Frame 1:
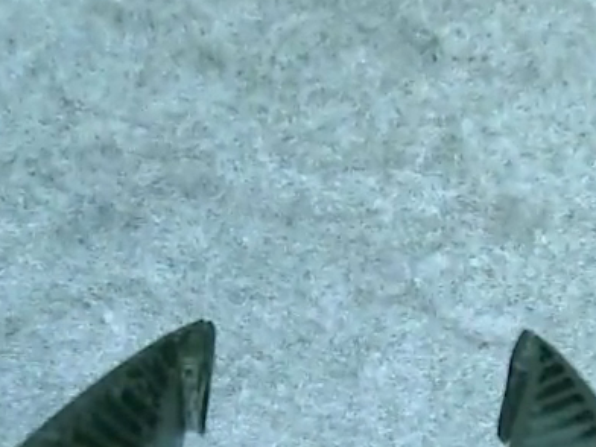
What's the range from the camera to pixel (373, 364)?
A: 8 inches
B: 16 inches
A
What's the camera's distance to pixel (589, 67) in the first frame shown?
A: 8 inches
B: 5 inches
A
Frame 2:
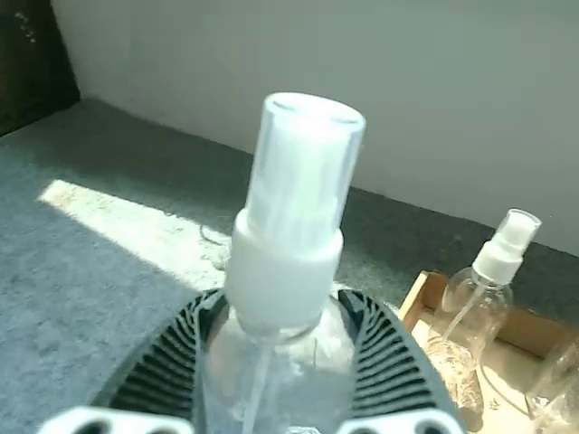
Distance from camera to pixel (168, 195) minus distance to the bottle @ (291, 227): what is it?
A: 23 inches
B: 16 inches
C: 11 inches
B
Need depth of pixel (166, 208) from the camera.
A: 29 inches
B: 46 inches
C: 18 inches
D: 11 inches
C
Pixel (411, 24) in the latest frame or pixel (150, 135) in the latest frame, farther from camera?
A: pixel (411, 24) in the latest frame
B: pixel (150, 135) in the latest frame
B
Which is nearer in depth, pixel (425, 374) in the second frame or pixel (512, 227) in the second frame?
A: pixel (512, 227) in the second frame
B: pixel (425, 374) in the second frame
B
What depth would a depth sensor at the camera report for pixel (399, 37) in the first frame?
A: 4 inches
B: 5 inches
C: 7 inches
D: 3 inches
C
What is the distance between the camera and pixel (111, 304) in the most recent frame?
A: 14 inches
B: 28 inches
A
